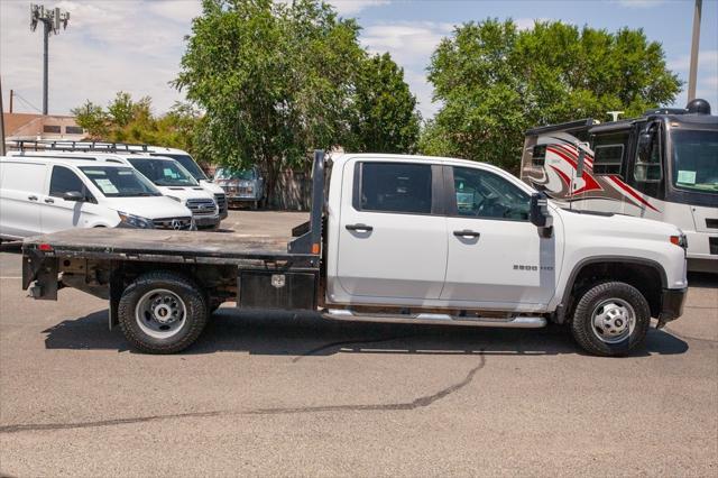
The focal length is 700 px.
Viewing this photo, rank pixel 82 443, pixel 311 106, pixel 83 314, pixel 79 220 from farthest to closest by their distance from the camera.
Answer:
1. pixel 311 106
2. pixel 79 220
3. pixel 83 314
4. pixel 82 443

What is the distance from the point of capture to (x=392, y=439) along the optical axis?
4816 mm

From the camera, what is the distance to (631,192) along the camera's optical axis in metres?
12.4

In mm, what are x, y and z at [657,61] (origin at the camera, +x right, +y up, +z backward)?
(13799, 8207, -32125)

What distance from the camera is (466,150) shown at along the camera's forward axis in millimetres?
30859

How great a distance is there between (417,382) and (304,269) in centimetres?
150

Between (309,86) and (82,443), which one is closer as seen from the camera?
(82,443)

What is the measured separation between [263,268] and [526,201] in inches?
106

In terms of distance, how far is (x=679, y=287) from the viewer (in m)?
7.06

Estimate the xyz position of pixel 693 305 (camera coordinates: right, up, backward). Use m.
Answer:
(4.97, -0.99, -10.34)

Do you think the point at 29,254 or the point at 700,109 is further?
the point at 700,109

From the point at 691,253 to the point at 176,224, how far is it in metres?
8.73

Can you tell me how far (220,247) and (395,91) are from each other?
29.6 metres

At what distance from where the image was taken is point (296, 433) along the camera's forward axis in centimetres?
488

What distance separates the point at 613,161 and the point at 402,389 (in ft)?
29.5

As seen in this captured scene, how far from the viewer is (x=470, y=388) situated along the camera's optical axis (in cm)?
597

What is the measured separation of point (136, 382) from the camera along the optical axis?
594 centimetres

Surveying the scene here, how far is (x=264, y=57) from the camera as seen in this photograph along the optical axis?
27.9 metres

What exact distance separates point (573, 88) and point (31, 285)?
2947cm

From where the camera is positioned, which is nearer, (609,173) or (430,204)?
(430,204)

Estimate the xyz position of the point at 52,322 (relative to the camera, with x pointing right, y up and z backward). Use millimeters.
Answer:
(-3521, -959, -7988)

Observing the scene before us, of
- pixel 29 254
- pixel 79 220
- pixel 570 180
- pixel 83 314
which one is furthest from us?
pixel 570 180

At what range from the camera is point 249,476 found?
4.20 metres
